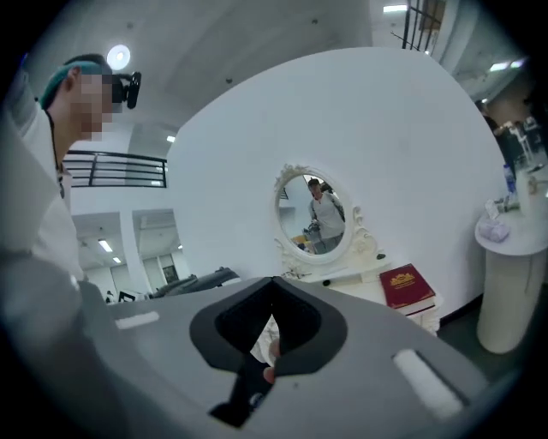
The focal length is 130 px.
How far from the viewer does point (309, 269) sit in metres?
0.812

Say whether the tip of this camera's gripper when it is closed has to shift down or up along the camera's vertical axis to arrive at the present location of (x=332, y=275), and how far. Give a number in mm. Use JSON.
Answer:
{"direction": "down", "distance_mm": 302}

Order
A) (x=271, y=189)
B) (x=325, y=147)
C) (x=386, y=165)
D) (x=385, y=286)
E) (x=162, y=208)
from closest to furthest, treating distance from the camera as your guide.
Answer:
(x=385, y=286) → (x=386, y=165) → (x=325, y=147) → (x=271, y=189) → (x=162, y=208)

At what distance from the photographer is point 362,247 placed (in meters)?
0.655

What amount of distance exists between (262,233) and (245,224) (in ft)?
0.611

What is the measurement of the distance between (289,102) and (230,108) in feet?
2.363

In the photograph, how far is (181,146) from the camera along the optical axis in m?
1.697

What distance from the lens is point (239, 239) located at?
3.685 ft

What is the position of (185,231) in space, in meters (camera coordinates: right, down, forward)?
(-1.333, 0.205, 1.664)

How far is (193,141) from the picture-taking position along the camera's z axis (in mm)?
1493

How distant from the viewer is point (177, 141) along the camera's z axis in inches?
71.68

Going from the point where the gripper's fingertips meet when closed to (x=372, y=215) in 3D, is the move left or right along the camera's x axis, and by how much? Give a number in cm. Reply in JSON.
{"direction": "right", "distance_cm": 55.2}

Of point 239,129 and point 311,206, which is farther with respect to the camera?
point 239,129

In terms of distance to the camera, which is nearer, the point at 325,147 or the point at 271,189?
the point at 325,147

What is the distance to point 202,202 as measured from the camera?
4.528ft

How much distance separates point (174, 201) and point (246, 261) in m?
1.751

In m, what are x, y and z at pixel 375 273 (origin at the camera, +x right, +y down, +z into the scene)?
(0.519, 0.299, 0.552)

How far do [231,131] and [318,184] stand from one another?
100.5 cm

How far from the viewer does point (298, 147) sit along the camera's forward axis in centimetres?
82.8

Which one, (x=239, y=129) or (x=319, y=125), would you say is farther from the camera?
(x=239, y=129)

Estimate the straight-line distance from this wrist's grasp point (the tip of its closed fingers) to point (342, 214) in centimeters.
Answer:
75.5

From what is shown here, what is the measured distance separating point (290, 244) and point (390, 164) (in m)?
0.815

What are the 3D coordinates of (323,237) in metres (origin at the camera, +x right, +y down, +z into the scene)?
(0.303, 0.135, 0.807)

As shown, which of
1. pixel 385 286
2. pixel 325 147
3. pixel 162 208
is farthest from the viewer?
pixel 162 208

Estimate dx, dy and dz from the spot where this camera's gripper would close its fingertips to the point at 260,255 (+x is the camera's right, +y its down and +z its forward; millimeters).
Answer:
(-121, 262, 914)

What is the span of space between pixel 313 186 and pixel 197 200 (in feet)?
4.459

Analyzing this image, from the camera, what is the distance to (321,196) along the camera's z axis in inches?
31.77
